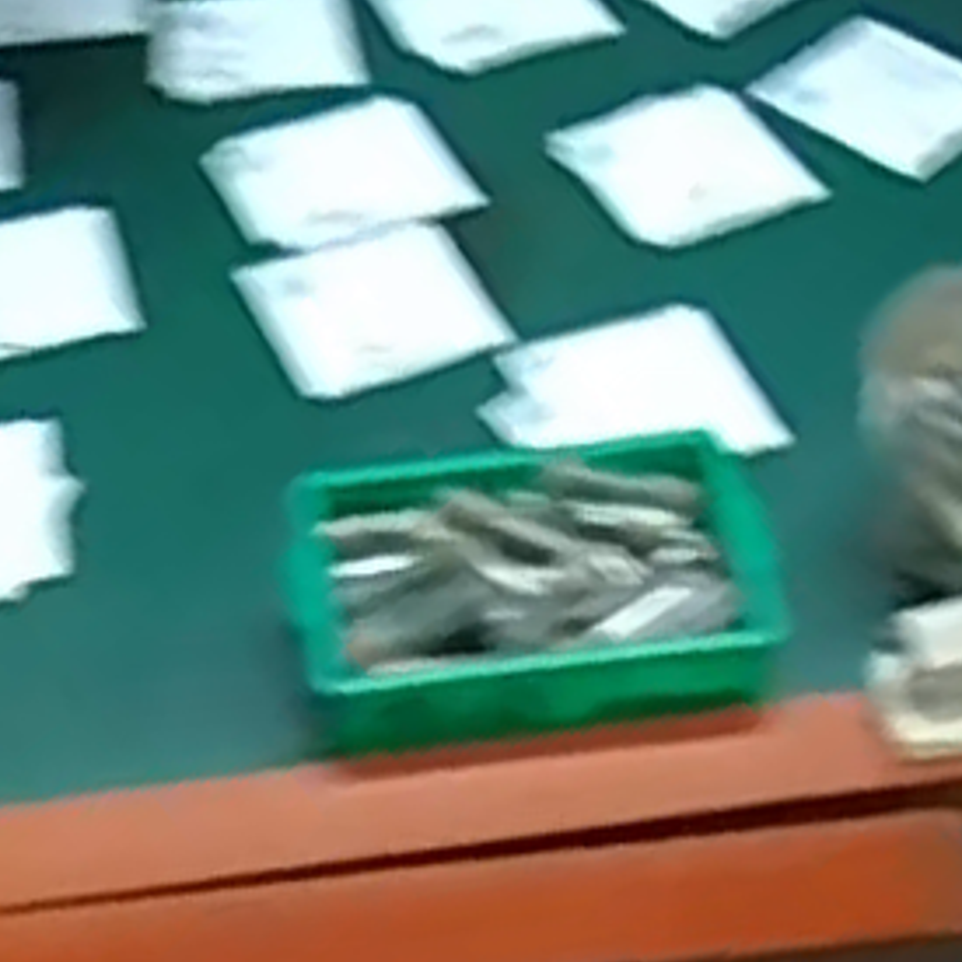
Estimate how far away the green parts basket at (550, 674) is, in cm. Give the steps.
Edges: (288, 617), (780, 555)
Physical size ~ 16.1 cm
Apparent size = sqrt((780 - 288)**2 + (617 - 555)**2) = 496 px
Focal length ~ 2310 px
Depth = focal length * physical size / apparent size = 2310 * 16.1 / 496 = 75.0 cm
